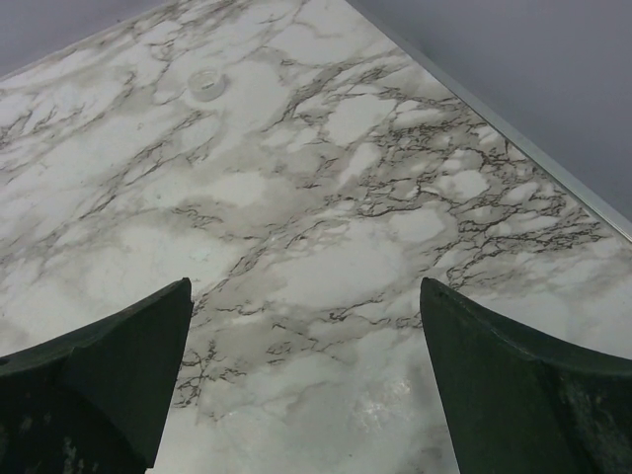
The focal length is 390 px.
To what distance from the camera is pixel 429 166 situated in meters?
0.259

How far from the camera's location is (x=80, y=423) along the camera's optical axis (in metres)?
0.082

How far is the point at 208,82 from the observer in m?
0.341

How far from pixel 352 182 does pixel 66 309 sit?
206mm

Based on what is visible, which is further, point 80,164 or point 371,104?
point 80,164

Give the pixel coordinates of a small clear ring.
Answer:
(206, 84)

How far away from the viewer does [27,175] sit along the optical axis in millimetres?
320

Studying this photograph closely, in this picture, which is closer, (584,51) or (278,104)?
(584,51)

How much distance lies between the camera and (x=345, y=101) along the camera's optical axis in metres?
0.302

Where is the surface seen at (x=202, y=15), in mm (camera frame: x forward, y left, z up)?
(398, 121, 233)

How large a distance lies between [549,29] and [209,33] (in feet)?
0.976

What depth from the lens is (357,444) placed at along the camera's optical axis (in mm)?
186

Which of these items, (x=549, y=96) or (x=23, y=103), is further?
(x=23, y=103)

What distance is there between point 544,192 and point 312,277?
15.2 centimetres

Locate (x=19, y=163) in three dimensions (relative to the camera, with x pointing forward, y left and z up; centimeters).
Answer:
(33.0, 25.9, 6.6)

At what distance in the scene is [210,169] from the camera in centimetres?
29.0

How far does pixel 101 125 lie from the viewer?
0.336 meters

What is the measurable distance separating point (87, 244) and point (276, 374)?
171 mm
